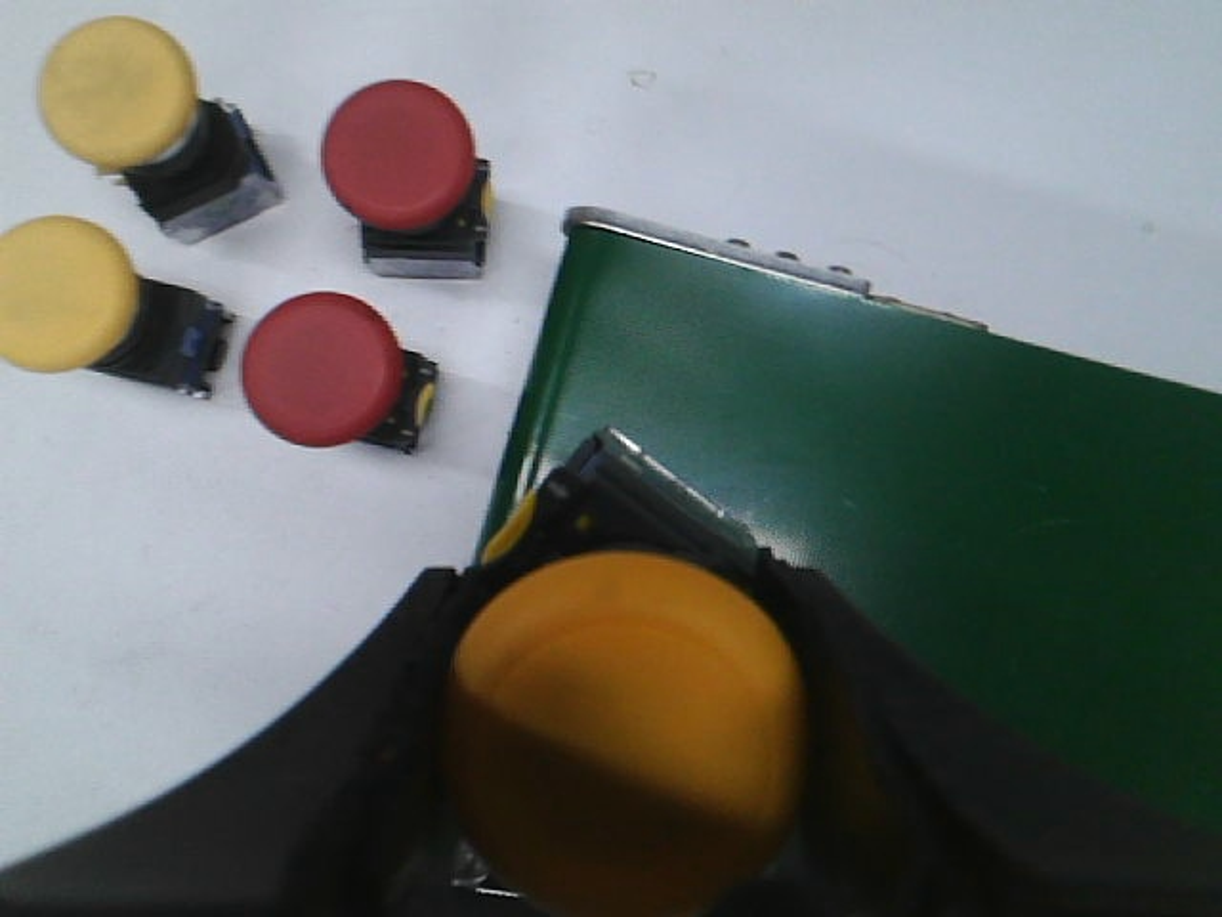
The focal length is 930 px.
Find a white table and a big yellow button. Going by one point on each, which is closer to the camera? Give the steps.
White table: pixel (193, 574), depth ≈ 29.1 cm
Big yellow button: pixel (627, 723), depth ≈ 9.4 cm
Depths: 9.4 < 29.1
Answer: big yellow button
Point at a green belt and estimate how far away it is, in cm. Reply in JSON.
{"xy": [917, 497], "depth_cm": 23.8}
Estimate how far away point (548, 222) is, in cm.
31.0
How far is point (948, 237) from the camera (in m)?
0.318
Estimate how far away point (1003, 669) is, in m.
0.234
